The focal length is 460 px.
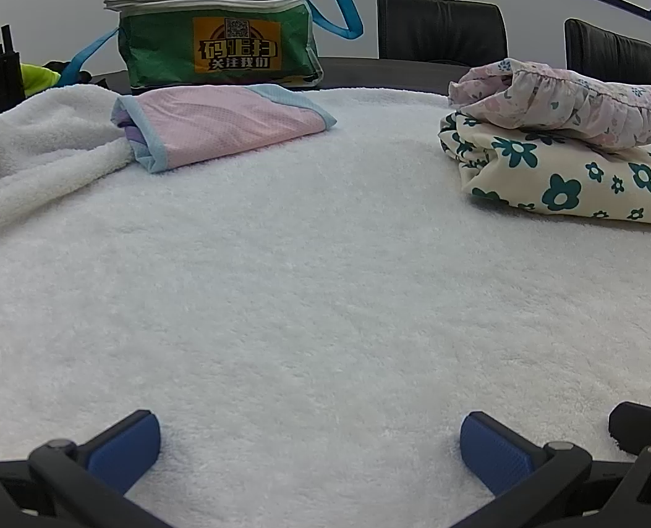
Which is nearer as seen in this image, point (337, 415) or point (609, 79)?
point (337, 415)

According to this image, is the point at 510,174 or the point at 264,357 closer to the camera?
the point at 264,357

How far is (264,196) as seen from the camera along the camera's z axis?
299 mm

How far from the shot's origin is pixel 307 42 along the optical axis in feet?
1.999

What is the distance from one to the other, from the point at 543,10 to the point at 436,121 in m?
2.579

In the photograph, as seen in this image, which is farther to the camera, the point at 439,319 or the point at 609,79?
the point at 609,79

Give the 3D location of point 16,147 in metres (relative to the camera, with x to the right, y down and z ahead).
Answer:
(-0.253, -0.104, 0.311)

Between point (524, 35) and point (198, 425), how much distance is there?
292.8 centimetres

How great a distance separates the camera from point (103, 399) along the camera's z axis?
0.153 metres

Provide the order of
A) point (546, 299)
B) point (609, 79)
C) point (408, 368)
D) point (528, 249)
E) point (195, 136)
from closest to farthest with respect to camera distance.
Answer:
point (408, 368)
point (546, 299)
point (528, 249)
point (195, 136)
point (609, 79)

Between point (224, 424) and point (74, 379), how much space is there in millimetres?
68

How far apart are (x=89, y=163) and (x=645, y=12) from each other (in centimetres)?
347.6

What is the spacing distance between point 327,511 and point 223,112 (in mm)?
340

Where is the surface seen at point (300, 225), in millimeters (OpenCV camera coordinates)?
(-15, -22, 267)

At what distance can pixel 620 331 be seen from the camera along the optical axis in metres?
0.196

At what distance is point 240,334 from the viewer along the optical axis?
0.615ft

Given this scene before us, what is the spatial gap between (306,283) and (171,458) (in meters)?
0.108

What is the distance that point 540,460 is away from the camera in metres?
0.092

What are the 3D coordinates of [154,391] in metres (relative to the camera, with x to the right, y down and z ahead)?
(-0.064, 0.047, 0.159)

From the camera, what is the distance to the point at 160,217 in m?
0.275

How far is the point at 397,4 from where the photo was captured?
57.81 inches

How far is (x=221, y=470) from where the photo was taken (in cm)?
13.3

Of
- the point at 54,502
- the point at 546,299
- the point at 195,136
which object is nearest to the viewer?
the point at 54,502
